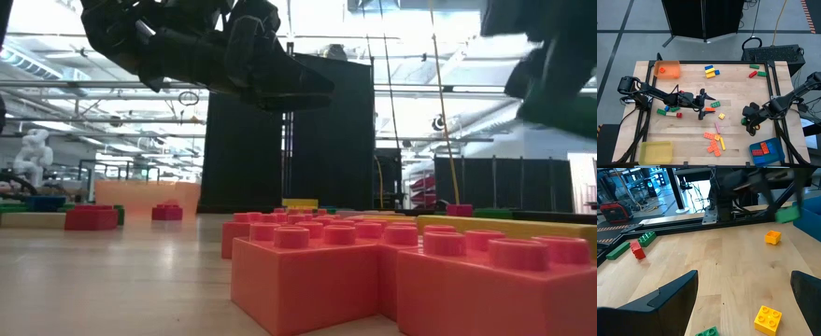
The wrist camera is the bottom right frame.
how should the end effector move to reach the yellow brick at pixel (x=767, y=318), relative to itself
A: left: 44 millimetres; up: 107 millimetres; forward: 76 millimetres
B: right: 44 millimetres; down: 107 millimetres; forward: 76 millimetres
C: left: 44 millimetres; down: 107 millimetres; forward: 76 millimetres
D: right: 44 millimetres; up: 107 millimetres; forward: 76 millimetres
B
